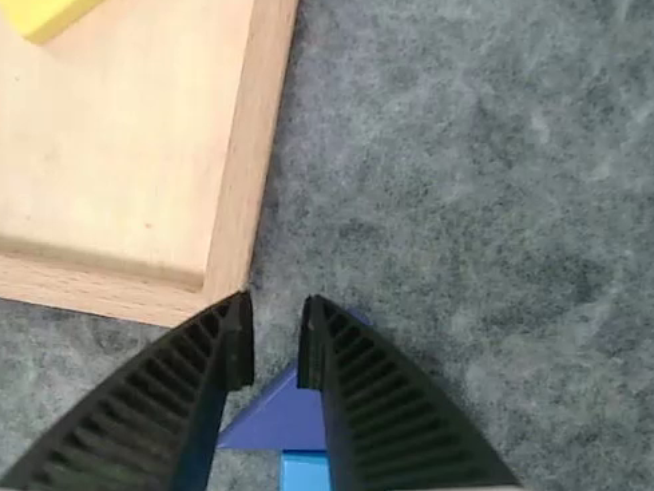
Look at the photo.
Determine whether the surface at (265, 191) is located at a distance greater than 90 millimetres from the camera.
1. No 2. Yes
2.
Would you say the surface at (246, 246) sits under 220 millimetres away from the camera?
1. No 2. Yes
2.
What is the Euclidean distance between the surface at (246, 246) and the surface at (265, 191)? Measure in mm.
17 millimetres.
